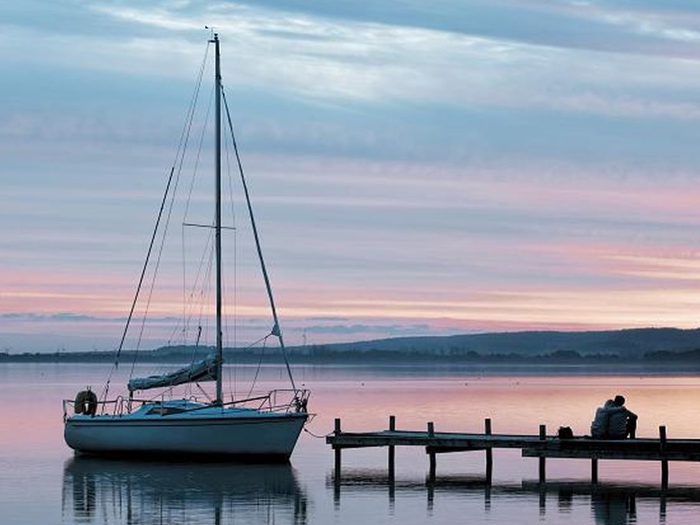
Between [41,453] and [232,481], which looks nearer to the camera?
[232,481]

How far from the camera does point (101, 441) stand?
56782 millimetres

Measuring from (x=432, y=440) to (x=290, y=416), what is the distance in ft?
19.7

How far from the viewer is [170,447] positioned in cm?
5469

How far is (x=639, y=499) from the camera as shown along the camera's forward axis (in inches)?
1706

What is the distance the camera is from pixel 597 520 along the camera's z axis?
1509 inches

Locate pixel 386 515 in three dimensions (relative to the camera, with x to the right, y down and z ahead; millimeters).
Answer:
(908, 6294, 39777)

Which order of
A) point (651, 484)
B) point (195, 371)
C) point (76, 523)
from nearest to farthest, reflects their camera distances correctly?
point (76, 523)
point (651, 484)
point (195, 371)

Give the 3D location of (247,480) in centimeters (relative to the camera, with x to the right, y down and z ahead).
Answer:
(-317, 676, 4955)

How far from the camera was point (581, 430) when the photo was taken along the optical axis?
78628 mm

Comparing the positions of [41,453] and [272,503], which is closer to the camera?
[272,503]

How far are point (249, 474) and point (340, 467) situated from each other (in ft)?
10.2

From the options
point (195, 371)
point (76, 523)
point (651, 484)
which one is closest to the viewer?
point (76, 523)

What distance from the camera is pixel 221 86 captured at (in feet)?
190

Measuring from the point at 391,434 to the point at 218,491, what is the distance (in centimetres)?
715

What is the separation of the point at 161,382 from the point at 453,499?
60.3 feet

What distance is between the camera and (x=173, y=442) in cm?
5447

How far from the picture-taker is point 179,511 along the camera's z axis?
41.3 metres

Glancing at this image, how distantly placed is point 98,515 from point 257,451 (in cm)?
1368

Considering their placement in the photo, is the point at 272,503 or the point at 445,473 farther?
the point at 445,473

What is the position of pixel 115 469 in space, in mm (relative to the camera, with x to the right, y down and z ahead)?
(-7967, 7048, 54506)

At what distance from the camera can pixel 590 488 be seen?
154ft

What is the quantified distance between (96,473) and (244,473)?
16.6ft
